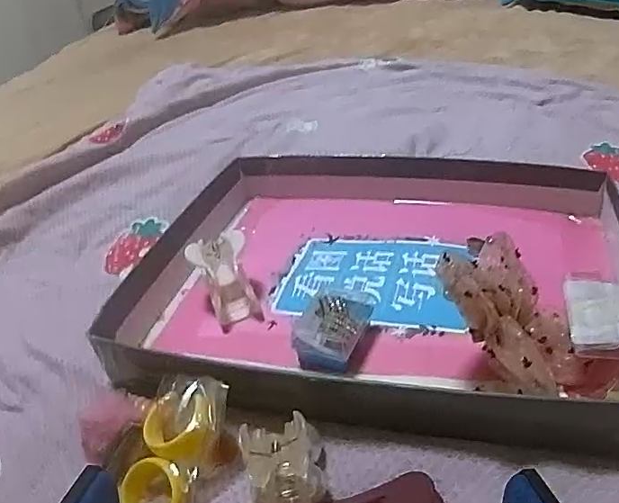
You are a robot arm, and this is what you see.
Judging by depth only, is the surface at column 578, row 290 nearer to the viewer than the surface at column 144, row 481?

no

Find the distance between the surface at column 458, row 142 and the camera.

~509 millimetres

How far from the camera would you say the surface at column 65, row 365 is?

~334 millimetres

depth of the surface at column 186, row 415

~251 millimetres

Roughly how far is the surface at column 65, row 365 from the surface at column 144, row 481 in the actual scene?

~126 millimetres

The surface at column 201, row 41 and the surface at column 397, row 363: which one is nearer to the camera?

the surface at column 397, row 363

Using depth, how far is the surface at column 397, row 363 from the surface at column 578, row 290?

~112 millimetres

